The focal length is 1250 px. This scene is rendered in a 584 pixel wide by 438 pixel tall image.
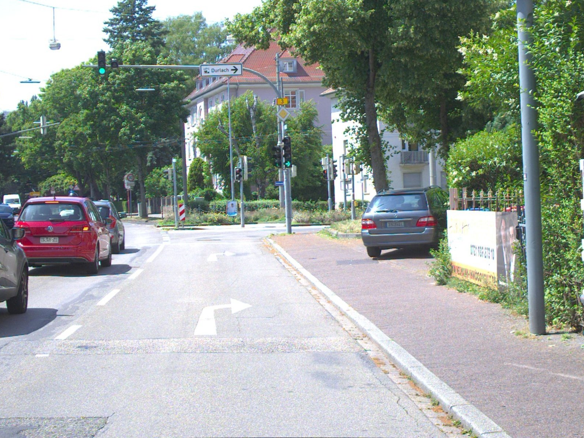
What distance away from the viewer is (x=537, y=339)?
12.1 meters

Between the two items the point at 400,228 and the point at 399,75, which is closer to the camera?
the point at 400,228

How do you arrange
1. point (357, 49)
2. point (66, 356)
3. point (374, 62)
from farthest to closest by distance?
point (374, 62), point (357, 49), point (66, 356)

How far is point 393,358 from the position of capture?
1209cm

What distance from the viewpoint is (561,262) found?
498 inches

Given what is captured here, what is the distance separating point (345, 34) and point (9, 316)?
1968 centimetres

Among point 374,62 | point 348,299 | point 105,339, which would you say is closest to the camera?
point 105,339

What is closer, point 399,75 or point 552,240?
point 552,240

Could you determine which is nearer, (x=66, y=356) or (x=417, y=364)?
(x=417, y=364)

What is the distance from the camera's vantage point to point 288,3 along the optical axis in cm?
3799

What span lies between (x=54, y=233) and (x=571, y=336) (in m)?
14.6

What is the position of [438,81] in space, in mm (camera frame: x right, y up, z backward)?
(4299, 3998, -36763)

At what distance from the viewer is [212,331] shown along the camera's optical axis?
14.5 m

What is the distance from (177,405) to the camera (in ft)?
30.4

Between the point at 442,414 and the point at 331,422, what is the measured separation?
0.89 m

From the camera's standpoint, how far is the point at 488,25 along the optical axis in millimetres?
35664

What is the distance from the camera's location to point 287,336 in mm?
13982

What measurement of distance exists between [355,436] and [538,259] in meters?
6.54

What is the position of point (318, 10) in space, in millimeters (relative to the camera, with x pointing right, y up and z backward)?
(742, 5753, -34635)

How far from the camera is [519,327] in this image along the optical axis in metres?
13.5

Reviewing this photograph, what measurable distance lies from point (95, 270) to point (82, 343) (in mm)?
14066

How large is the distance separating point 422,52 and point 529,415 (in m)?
32.8

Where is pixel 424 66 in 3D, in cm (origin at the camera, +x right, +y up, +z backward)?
(384, 438, -3618)
